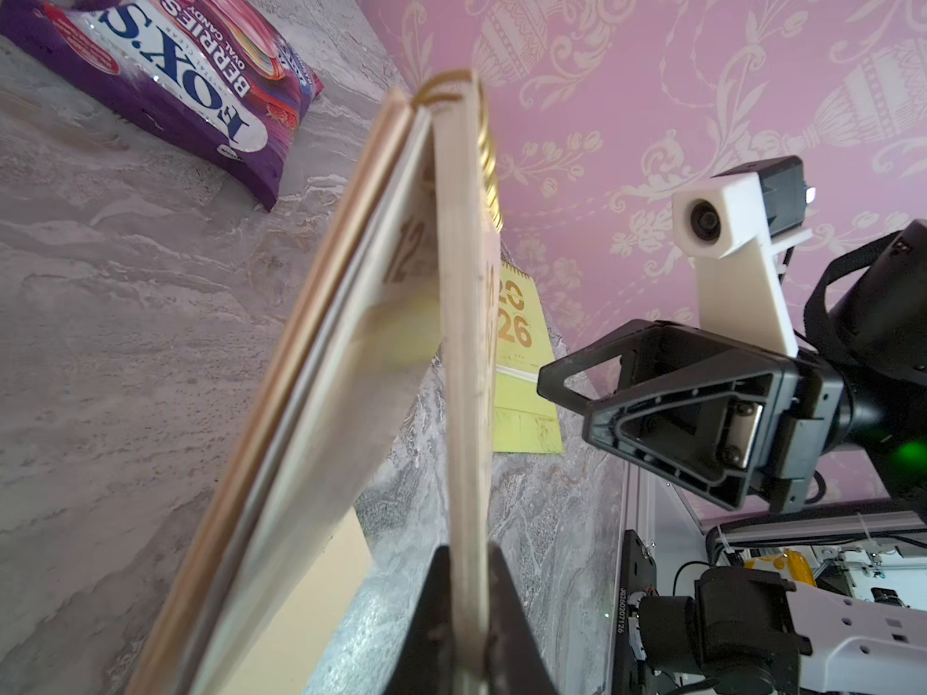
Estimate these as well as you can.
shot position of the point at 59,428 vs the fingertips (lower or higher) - higher
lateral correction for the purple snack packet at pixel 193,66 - left by 15.8 cm
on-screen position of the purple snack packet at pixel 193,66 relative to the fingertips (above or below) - above
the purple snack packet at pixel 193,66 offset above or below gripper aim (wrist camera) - up by 11.9 cm
